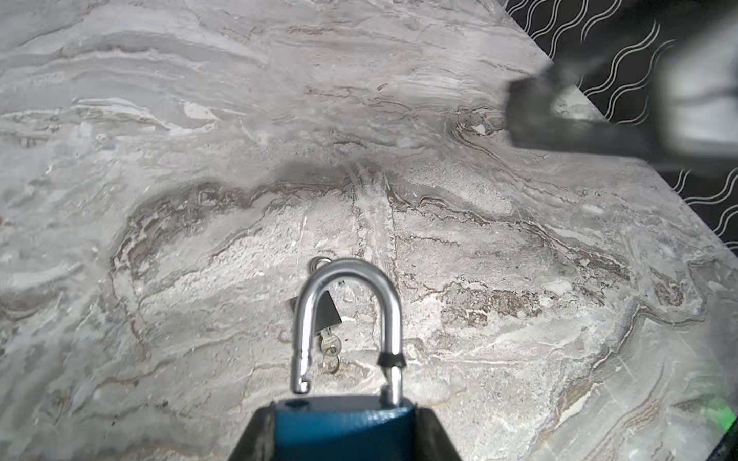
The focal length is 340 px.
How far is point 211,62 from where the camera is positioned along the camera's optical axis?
38.4cm

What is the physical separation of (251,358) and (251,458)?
7.50 inches

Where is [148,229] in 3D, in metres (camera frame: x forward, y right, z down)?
(0.267, -0.179, -0.001)

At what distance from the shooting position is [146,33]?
37.4 cm

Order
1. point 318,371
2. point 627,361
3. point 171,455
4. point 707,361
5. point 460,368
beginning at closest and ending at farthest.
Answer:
point 171,455
point 318,371
point 460,368
point 627,361
point 707,361

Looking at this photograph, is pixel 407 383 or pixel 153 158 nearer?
pixel 407 383

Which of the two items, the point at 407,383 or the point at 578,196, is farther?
the point at 578,196

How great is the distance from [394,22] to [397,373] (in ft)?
1.908

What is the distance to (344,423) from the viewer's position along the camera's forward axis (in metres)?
0.084

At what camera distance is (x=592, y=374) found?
0.339m

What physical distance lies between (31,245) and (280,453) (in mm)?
272

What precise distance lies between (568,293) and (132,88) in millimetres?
492

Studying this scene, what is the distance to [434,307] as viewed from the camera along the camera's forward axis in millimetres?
320

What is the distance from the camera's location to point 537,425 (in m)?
0.295

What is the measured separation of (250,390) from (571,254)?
0.377 metres

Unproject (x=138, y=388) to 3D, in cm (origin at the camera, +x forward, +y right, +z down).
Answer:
(21.4, -15.1, 9.7)

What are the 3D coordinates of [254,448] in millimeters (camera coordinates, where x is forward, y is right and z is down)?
(74, -26, 45)

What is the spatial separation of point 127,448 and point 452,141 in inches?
16.82

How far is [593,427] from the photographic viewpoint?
1.023 feet

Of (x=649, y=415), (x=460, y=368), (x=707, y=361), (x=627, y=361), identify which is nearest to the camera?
(x=460, y=368)

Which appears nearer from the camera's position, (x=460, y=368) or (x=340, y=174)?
(x=460, y=368)

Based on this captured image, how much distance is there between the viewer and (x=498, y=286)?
0.357 m

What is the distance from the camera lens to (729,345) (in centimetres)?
42.2
